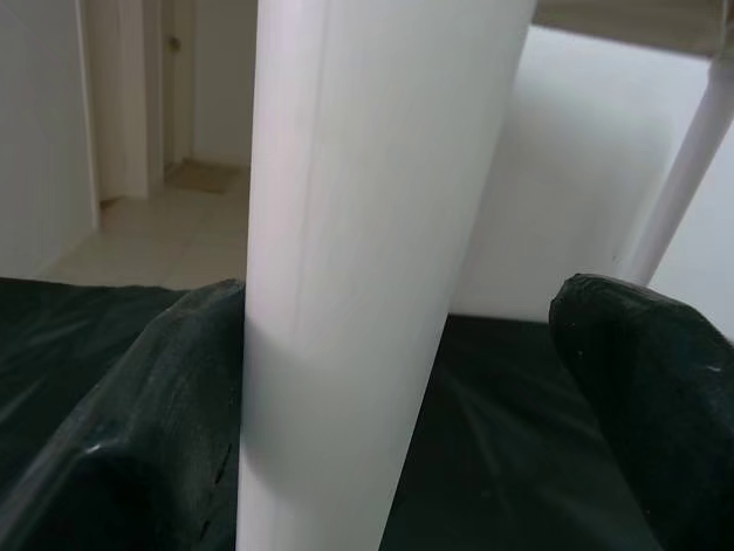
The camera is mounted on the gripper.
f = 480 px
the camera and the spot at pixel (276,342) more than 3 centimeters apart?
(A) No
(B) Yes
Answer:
B
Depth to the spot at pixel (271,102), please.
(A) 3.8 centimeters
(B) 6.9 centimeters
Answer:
B
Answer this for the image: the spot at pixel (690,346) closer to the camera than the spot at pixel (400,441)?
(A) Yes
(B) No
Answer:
A
